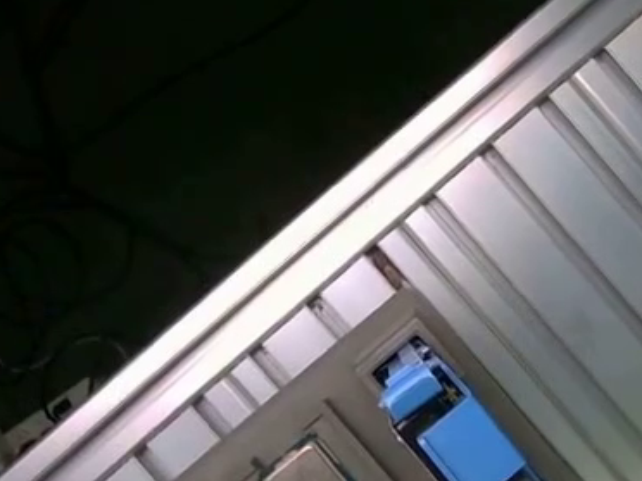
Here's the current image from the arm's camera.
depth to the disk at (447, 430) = 19.3 cm
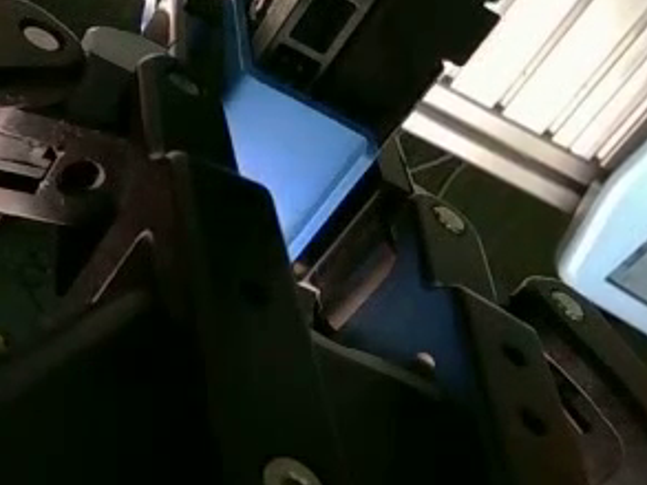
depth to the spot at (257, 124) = 13.0 cm
